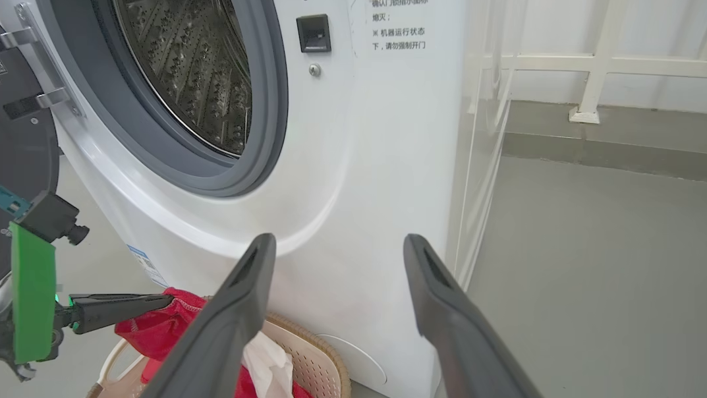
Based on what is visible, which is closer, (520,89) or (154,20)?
(154,20)

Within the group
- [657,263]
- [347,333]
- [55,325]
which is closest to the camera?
[55,325]

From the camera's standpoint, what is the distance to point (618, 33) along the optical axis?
756 mm

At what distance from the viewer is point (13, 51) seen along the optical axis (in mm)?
323

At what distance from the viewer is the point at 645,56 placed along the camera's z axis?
821mm

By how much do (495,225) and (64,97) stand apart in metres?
0.775

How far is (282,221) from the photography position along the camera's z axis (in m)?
0.325

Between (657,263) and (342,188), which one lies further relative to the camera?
(657,263)

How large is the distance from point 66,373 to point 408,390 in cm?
58.0

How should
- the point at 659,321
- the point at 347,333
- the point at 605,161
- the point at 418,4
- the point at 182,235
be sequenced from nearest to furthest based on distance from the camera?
the point at 418,4
the point at 347,333
the point at 182,235
the point at 659,321
the point at 605,161

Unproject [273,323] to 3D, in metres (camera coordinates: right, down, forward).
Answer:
(-0.099, 0.153, 0.391)

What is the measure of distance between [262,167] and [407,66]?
172 millimetres

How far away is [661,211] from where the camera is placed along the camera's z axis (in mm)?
709

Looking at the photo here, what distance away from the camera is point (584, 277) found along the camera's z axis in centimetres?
58.6

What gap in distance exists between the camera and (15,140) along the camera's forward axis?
34.8cm

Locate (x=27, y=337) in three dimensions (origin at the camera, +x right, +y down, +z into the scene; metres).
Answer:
(-0.214, 0.091, 0.188)

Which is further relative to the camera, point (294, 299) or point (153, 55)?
point (153, 55)

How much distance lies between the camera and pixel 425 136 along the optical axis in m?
0.186

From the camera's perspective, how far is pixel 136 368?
386 millimetres

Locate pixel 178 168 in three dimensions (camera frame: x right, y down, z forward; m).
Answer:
(-0.218, -0.038, 0.380)

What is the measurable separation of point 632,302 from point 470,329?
2.112ft

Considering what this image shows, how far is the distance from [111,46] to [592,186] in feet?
3.220

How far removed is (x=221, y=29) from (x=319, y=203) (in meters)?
0.508
